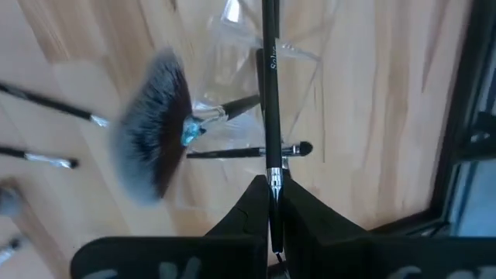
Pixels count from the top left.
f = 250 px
You're trying to reach the thin brush near <28, 97>. Move left or right?
Answer: left
How far does the thin brush near <28, 97> lie from the point of view of this shot? A rough figure will do. Write numbers in words.
Answer: eight inches
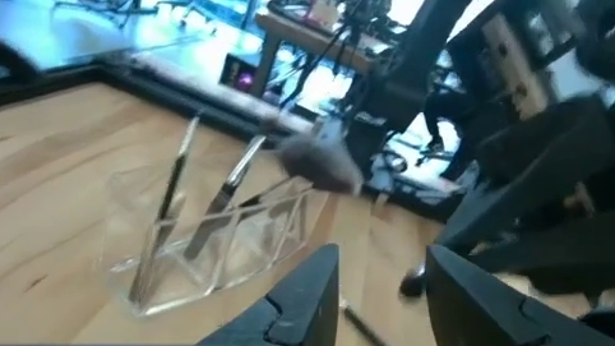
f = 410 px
You're trying to reach the holder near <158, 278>. Move left or right?
Answer: left
How far does the holder lie from the point of view of this shot? A rough figure will do. Write numbers in words.
Answer: twelve inches
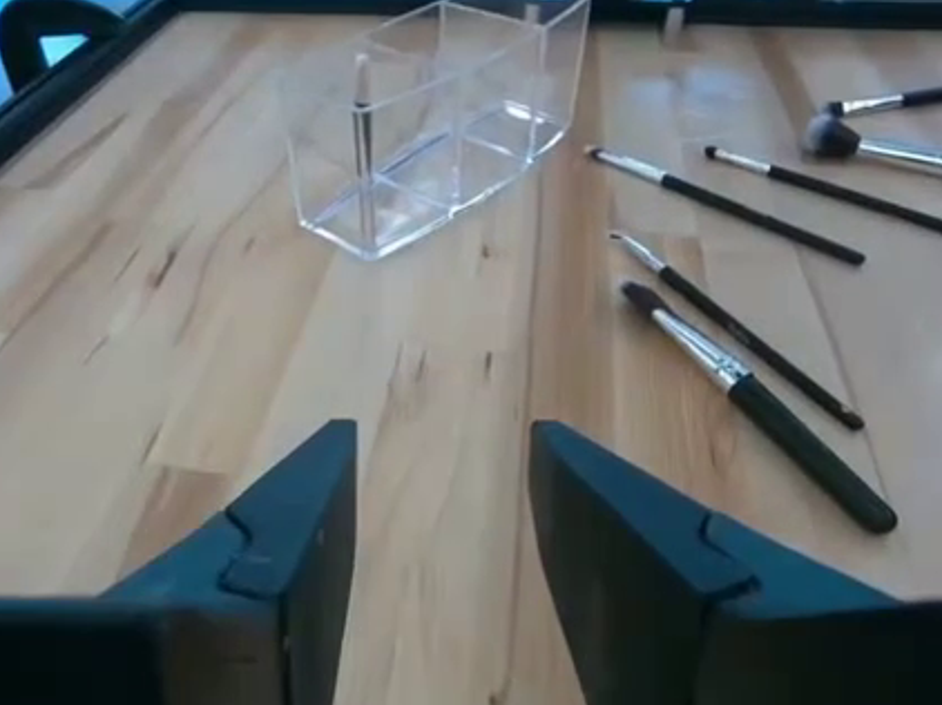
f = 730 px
You're trying to reach the brush near <827, 469>. Move left or right?
Answer: right
How far does the brush near <827, 469> lie from the point of view of this shot? A rough figure will do. Write numbers in words.
Answer: ten inches
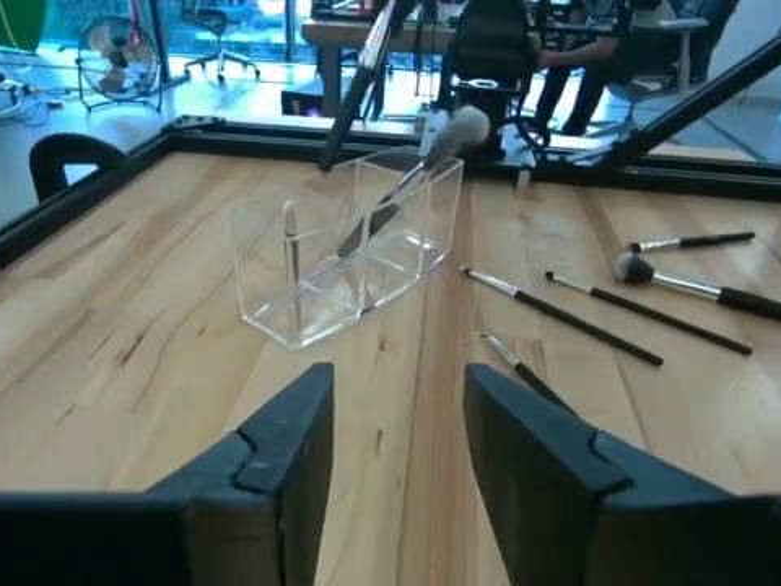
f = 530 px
You're trying to reach the holder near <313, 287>. Move left or right?
Answer: left
How far does the holder lie from the point of view of this shot? A rough figure will do. Write numbers in words.
Answer: fifteen inches
